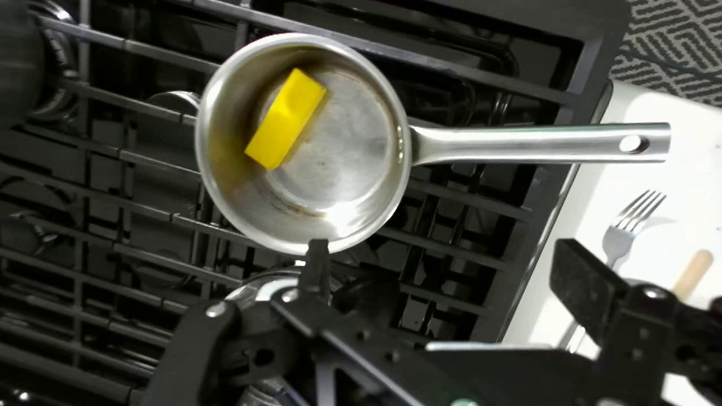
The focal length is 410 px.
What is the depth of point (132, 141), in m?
0.416
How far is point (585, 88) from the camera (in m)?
0.336
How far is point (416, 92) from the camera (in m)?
0.388
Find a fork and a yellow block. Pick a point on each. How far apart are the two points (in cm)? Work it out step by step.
Fork: pixel (623, 230), depth ≈ 41.0 cm
Yellow block: pixel (285, 118), depth ≈ 33.6 cm
Offset in the image plane ≈ 33.5 cm
Depth offset = 41.0 - 33.6 = 7.4 cm
Straight-line distance = √(offset in the image plane² + depth offset²) = √(33.5² + 7.4²) = 34.3 cm
